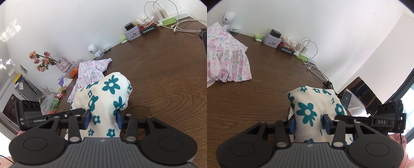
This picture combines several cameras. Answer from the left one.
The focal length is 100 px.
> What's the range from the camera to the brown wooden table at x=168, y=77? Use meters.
0.204 meters.
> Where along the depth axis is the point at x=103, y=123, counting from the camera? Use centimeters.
11.9 centimeters.
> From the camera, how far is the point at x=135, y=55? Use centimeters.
38.6 centimeters.
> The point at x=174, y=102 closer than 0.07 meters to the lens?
No.
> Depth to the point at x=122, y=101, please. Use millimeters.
128 millimeters.
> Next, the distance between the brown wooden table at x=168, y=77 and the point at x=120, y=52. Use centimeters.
37.7 centimeters.
